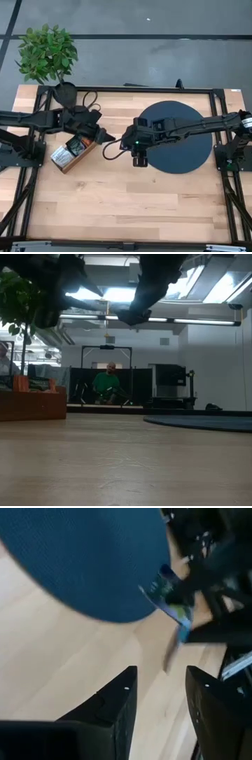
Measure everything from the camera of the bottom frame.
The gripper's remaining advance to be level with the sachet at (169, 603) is 75 mm.
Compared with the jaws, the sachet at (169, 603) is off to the right.
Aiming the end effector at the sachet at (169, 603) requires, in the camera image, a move up.
